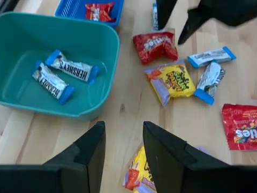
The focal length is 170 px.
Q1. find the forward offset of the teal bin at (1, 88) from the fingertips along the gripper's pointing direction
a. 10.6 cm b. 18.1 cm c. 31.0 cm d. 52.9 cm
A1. b

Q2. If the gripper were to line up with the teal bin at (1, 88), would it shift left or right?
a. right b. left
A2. b

